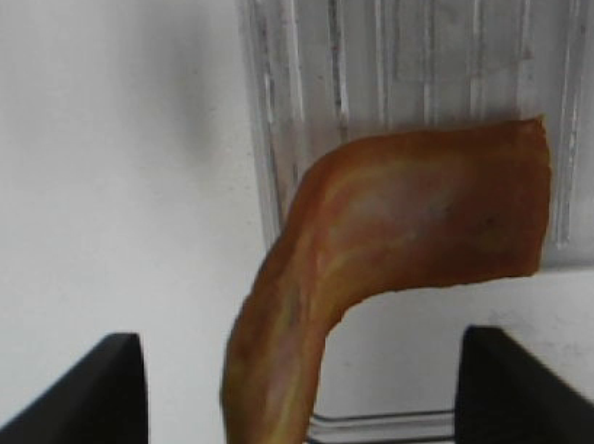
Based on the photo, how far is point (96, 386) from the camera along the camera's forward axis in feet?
0.319

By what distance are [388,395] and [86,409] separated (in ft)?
0.438

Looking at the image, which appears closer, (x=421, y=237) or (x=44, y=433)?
(x=44, y=433)

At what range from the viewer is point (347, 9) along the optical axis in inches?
6.34

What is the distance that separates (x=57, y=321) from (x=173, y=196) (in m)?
0.051

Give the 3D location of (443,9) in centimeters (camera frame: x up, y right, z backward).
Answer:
(4.8, 3.3, -16.1)

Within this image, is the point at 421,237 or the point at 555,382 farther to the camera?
the point at 421,237

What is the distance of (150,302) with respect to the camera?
19.7 centimetres

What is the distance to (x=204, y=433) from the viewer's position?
0.714 ft

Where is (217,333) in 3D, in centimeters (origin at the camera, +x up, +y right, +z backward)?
(-3.1, -2.2, -20.1)

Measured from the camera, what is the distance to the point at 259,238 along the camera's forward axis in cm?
18.8

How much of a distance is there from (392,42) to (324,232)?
0.047 meters

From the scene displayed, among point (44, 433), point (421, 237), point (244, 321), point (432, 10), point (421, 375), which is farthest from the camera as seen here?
point (421, 375)

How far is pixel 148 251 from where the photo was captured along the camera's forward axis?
189 mm

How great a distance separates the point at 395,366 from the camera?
20.7 cm

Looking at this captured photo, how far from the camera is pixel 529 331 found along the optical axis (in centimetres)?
20.2

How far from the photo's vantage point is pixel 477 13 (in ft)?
0.531

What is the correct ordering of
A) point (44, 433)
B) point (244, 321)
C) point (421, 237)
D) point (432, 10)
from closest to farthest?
point (44, 433)
point (244, 321)
point (432, 10)
point (421, 237)

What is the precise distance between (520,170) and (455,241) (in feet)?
0.079

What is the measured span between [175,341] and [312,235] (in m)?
0.071

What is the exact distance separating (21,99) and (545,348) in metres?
0.154

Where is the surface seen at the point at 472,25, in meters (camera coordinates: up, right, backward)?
(0.045, 0.040, -0.163)

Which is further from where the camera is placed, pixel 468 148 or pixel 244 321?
pixel 468 148
